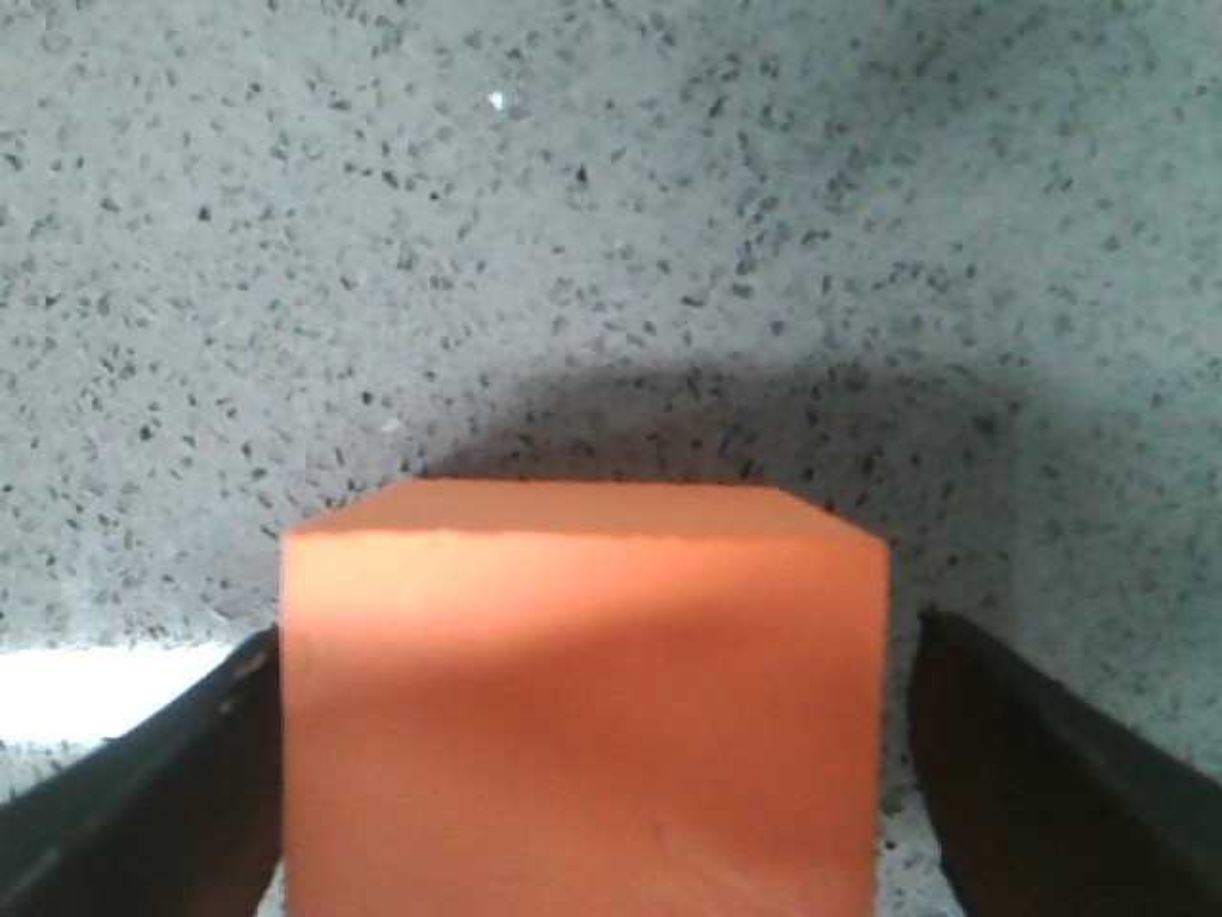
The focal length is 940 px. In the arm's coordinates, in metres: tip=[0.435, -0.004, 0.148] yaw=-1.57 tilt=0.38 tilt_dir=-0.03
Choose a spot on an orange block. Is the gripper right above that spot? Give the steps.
Orange block: pixel (575, 698)
Spot straight below the gripper: (628, 694)
Error right in the picture ≈ -0.006 m
Error up in the picture ≈ 0.006 m
Picture right, in the arm's axes = (cos(yaw), sin(yaw)) = (cos(-1.57), sin(-1.57)) = (0.001, -1.000)
Picture up, in the arm's axes = (-sin(yaw), cos(yaw)) = (1.000, 0.001)
Move = error right * picture right + error up * picture up = -0.006 * (0.001, -1.000) + 0.006 * (1.000, 0.001) = (0.006, 0.006) m
Goal = tip + move = (0.435, -0.004) + (0.006, 0.006) = (0.441, 0.002) m
Distance to move = sqrt(0.006^2 + 0.006^2) = 0.008 m
Lined up (within 0.02 m)? 0.008 < 0.02, so yes
